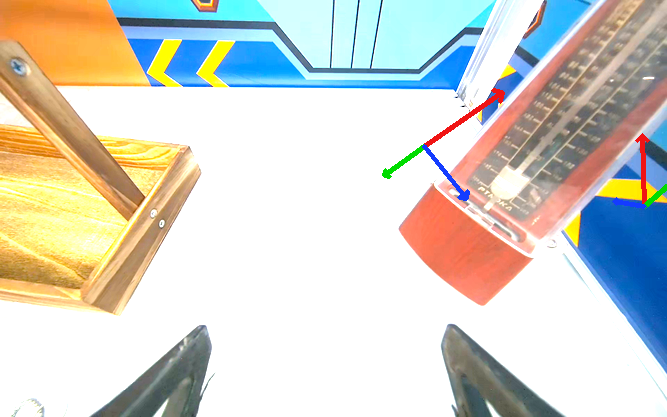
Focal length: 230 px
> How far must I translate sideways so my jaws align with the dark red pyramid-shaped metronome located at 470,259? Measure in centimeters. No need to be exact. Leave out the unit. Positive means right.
11
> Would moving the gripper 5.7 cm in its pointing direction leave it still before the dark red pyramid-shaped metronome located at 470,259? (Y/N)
Y
